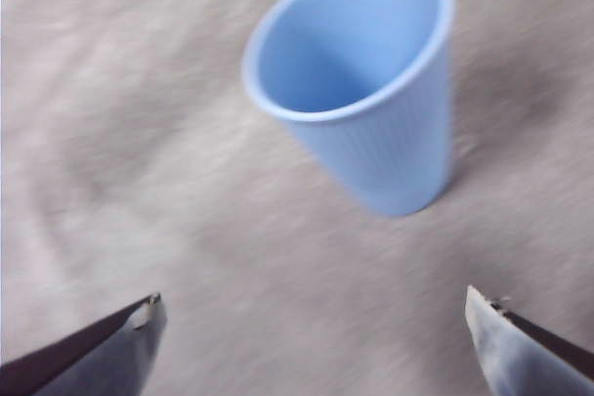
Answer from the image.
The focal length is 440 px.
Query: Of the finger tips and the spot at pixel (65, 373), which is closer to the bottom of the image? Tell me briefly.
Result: The spot at pixel (65, 373) is closer to the bottom edge than the finger tips.
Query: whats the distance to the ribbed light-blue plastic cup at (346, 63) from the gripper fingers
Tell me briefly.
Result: 13.5 cm from the fingertips.
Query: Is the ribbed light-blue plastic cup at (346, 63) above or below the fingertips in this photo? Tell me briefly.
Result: The ribbed light-blue plastic cup at (346, 63) appears above the fingertips in the photo.
